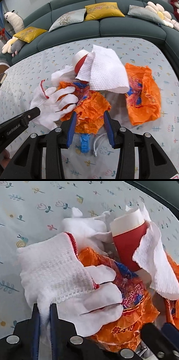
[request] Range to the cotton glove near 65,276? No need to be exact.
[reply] 12 cm.
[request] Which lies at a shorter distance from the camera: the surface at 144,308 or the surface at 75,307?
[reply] The surface at 75,307.
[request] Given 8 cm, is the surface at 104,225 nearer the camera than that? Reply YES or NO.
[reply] NO.
